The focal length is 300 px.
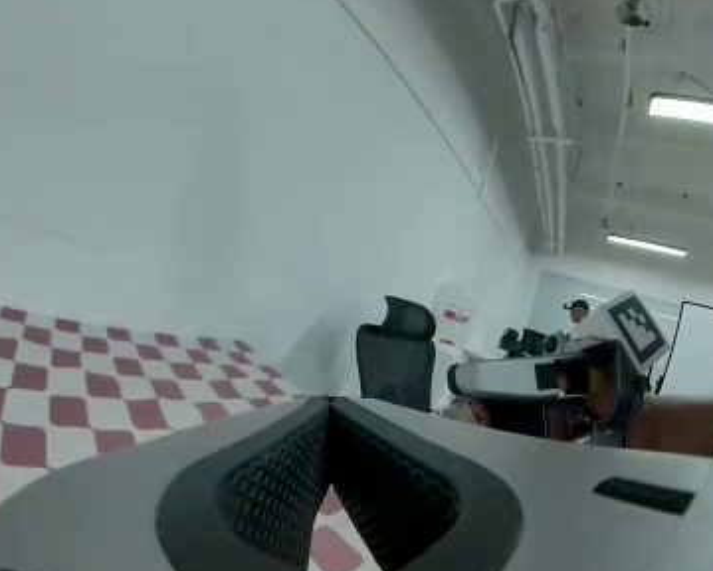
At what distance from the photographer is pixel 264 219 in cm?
89.0

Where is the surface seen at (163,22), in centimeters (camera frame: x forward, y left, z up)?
(45.2, 44.6, 60.7)

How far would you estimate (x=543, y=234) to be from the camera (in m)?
3.86

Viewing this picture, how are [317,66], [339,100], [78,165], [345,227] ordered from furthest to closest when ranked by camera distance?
[345,227]
[339,100]
[317,66]
[78,165]

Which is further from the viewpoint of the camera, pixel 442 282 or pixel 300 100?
pixel 442 282

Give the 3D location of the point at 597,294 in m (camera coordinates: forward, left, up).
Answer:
(3.716, -3.413, -0.213)

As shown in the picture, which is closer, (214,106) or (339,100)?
(214,106)

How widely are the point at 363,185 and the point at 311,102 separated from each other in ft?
1.29

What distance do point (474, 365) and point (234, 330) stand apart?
34.90 inches

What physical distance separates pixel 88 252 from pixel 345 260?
89.4cm

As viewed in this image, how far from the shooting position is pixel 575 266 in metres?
3.91

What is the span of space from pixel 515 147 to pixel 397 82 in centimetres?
182.2

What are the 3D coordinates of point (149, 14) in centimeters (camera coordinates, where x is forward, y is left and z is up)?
(42.1, 46.8, 61.1)

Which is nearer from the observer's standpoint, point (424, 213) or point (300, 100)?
point (300, 100)

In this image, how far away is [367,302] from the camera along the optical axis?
1.42 meters

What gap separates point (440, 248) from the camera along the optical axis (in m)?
1.81

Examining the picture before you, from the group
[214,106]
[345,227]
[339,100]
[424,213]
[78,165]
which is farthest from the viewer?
[424,213]

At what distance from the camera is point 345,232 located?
116.4cm

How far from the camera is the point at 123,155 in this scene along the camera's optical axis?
0.53 metres

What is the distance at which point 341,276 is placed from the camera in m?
1.23

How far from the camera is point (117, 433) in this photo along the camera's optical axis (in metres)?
0.37

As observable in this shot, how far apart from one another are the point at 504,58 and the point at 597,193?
7.754ft

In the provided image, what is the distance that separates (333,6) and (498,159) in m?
1.79
